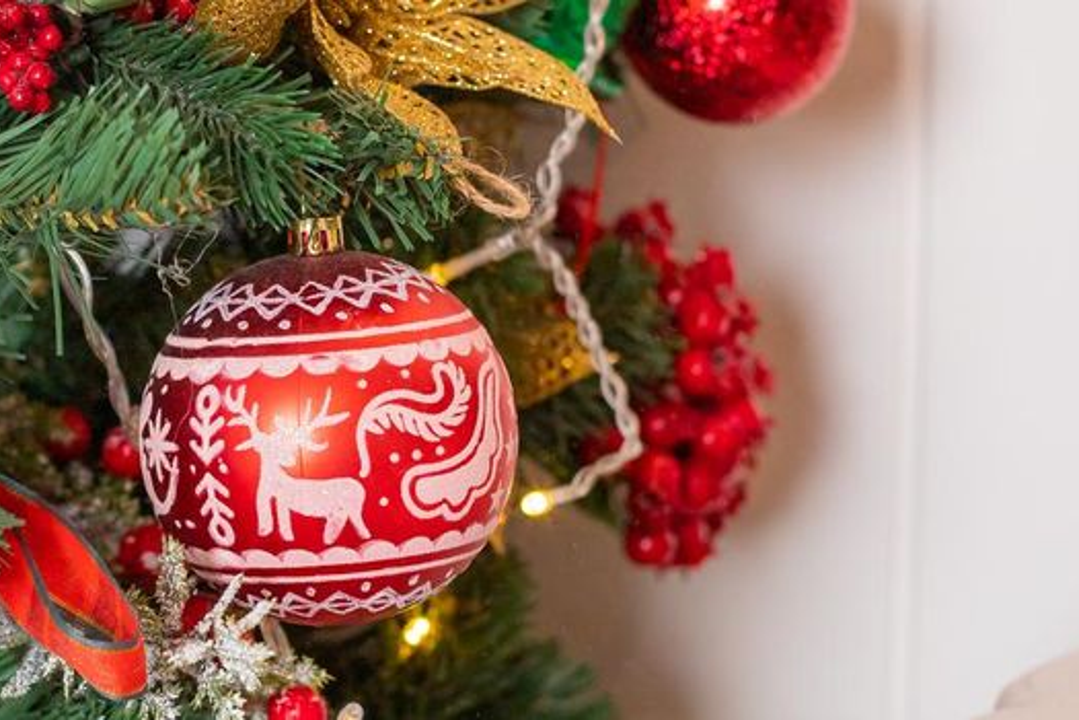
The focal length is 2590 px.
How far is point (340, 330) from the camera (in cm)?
56.8
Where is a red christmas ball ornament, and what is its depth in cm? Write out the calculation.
Position in the image: (329, 433)
Endpoints: (257, 266), (397, 609)
Apparent span = sqrt((397 - 257)^2 + (609 - 266)^2) = 370 px
Actual span ≈ 8.2 cm
Depth = focal length * actual span / apparent span = 2590 * 8.2 / 370 = 57.4 cm
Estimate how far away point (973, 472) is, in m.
0.78
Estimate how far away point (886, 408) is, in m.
0.80
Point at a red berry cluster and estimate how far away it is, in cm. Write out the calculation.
Position in the image: (691, 404)
Endpoints: (660, 204), (687, 562)
Apparent span = sqrt((687 - 660)^2 + (562 - 204)^2) = 359 px
Actual span ≈ 10.7 cm
Depth = focal length * actual span / apparent span = 2590 * 10.7 / 359 = 77.2 cm
